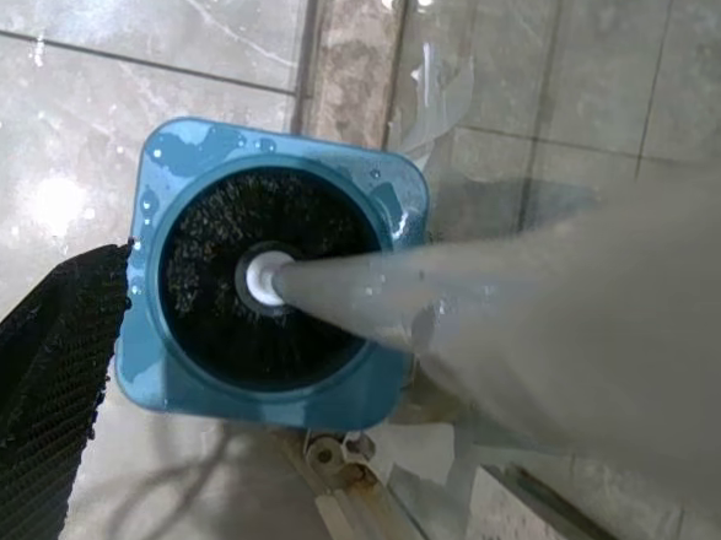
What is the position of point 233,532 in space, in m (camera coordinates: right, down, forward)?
(-0.075, 0.153, 0.453)

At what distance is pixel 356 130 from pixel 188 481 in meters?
0.22

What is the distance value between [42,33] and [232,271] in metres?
0.22

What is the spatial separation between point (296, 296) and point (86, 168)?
0.652ft

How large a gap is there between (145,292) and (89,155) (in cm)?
17.9

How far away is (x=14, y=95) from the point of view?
0.41 metres

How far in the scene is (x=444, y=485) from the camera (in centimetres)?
26.8

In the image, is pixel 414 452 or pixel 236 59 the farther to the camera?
pixel 236 59

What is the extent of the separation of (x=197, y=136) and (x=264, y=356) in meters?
0.08

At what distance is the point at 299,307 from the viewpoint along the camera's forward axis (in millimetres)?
274

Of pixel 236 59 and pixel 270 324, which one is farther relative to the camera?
pixel 236 59

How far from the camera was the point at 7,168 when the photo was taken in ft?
1.34

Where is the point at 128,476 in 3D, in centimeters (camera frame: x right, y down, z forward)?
(-13.0, 11.5, 43.4)

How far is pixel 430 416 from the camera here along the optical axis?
0.28 metres

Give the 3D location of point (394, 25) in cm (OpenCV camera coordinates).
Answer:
(1.6, -11.9, 39.3)

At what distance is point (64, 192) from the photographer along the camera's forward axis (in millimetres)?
412

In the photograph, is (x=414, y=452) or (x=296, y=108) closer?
(x=414, y=452)

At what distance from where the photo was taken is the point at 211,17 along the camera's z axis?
1.370ft

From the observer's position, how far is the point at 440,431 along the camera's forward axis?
0.902ft

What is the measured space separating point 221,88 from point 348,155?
0.17m

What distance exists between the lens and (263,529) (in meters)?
0.46
